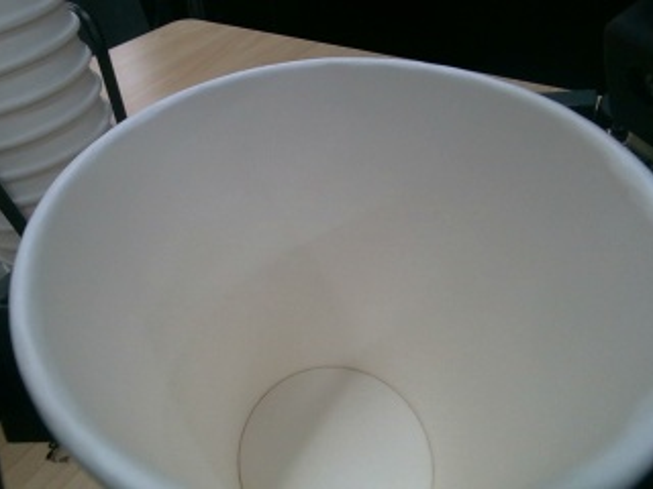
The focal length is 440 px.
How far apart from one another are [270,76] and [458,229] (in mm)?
50

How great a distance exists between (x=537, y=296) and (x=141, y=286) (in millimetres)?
76

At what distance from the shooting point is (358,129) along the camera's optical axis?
9.4cm

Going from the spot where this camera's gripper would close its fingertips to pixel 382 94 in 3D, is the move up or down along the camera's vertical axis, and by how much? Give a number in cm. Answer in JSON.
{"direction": "up", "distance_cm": 2.5}

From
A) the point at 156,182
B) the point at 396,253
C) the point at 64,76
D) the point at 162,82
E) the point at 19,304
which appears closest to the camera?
the point at 19,304

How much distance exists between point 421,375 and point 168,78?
44.1 centimetres

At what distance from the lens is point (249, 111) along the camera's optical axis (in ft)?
0.30

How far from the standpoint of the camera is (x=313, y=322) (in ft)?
0.42

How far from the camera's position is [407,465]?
0.398 feet

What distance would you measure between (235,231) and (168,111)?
31 millimetres

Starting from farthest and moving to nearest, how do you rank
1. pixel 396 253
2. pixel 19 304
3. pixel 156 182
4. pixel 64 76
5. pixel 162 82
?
pixel 162 82
pixel 64 76
pixel 396 253
pixel 156 182
pixel 19 304

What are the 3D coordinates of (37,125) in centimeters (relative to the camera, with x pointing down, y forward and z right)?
(-5.2, 18.0, -12.5)

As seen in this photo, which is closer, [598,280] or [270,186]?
[598,280]

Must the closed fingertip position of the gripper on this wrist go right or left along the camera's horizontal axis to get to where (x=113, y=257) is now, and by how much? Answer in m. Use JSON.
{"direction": "left", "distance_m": 0.034}

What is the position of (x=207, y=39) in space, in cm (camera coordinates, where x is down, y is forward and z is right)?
(-25.3, 53.3, -14.7)

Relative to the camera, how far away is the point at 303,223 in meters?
0.11

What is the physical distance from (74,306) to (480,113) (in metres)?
0.08

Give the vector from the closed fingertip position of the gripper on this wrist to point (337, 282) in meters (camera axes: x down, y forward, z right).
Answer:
(0.015, 0.011, 0.008)

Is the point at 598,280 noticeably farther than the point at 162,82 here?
No

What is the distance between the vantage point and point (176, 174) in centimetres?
8.8

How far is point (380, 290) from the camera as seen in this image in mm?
116

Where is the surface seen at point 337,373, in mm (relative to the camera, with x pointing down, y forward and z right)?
(41, 141, 3)

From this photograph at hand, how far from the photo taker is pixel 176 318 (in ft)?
0.31

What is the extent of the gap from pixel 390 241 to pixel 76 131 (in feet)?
0.55

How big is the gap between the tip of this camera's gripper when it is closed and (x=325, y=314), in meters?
0.03

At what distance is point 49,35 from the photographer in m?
0.17

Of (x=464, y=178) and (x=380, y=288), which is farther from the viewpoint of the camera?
(x=380, y=288)
